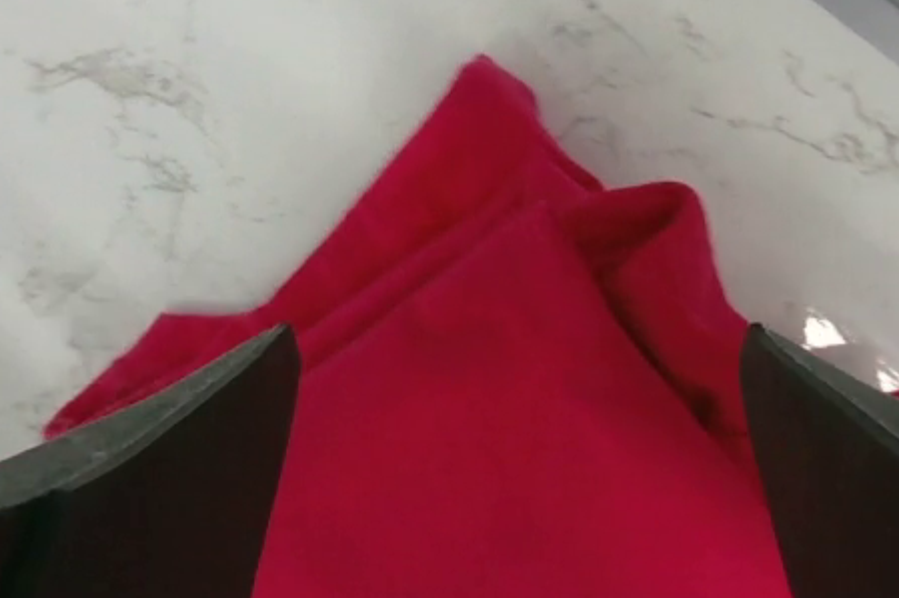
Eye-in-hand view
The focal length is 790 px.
| the red cloth near 519,531 from gripper fingertips | 8.9 centimeters |
